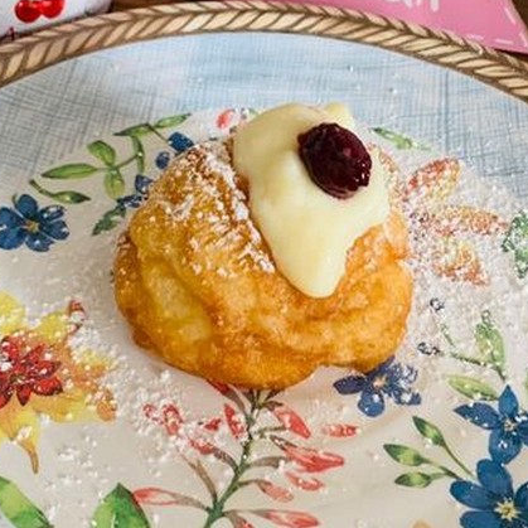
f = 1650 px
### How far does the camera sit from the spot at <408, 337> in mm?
Relative to the camera, the spot at <408, 337> sits at a depth of 455mm.

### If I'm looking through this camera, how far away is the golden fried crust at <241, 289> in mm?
The golden fried crust at <241, 289> sits 432mm from the camera.

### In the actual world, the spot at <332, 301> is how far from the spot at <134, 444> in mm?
As the crow flies, the spot at <332, 301> to the spot at <134, 444> is 65mm.

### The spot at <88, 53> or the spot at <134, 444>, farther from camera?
Of the spot at <88, 53> and the spot at <134, 444>, the one sitting further away is the spot at <88, 53>.

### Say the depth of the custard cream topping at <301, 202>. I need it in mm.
From the lens, the custard cream topping at <301, 202> is about 431mm away.

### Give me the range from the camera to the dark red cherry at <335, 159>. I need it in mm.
Looking through the camera, the dark red cherry at <335, 159> is about 428mm away.

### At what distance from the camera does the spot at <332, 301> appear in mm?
The spot at <332, 301> appears at a camera distance of 438mm.

